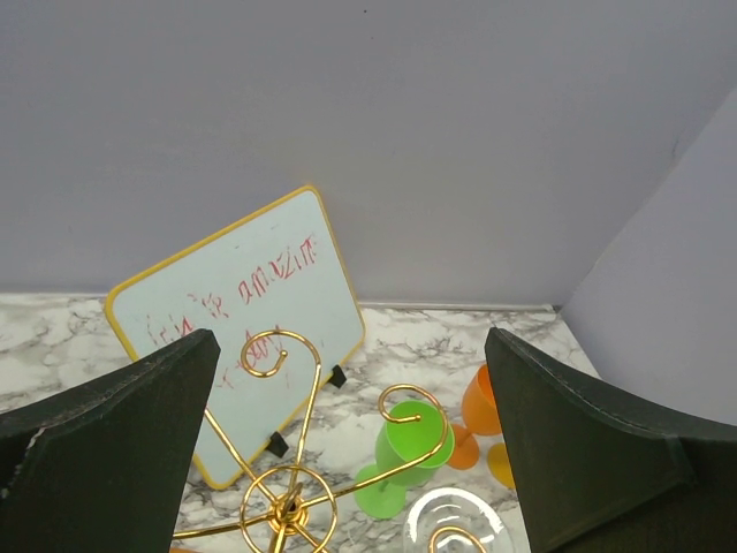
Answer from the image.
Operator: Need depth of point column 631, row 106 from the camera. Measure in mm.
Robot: approx. 705 mm
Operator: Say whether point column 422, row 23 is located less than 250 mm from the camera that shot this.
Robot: no
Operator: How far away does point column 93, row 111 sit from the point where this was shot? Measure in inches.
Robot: approx. 21.2 in
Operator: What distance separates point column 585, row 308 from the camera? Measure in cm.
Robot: approx. 100.6 cm
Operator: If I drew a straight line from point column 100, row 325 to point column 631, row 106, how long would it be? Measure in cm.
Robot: approx. 89.7 cm
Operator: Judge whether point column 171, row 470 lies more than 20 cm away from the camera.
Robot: no
